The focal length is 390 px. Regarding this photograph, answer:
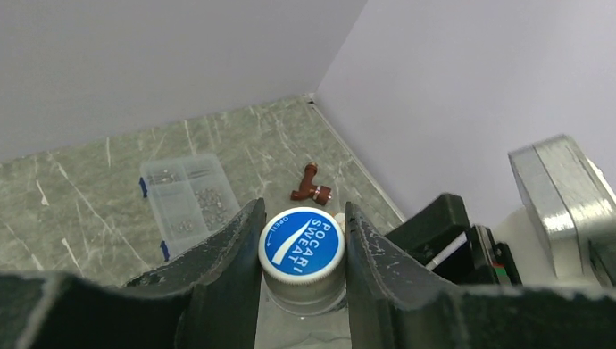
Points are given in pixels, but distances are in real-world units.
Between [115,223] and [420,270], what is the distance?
62.8 cm

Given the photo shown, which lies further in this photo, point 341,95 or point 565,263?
point 341,95

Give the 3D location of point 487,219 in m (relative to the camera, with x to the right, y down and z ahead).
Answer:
(0.376, 0.093, 0.789)

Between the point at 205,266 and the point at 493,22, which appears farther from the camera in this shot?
the point at 493,22

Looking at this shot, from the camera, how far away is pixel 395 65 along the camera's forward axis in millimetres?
839

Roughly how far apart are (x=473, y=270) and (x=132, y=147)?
0.665 metres

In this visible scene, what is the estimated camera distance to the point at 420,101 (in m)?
0.820

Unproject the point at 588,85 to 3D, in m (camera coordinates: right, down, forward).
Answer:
(0.454, -0.144, 0.596)

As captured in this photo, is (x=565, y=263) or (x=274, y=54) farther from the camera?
(x=274, y=54)

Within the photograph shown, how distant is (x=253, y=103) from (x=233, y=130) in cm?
10.7

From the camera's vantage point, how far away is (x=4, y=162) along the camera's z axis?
605mm

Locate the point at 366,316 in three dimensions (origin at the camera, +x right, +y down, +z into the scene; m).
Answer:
(0.012, 0.029, 0.079)

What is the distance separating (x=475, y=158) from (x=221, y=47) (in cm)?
53.9

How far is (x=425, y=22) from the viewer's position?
0.759 m

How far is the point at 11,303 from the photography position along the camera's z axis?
0.034 metres

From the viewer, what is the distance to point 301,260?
0.124 metres

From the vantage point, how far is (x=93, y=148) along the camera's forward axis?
676mm

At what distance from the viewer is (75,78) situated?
571mm

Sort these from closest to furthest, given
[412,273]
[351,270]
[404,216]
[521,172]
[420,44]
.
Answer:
[412,273] < [351,270] < [521,172] < [420,44] < [404,216]

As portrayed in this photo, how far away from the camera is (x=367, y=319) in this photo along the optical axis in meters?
0.080

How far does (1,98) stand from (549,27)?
2.722ft

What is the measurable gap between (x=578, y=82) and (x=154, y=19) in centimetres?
67.4

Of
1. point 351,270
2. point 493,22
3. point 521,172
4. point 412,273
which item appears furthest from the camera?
point 493,22
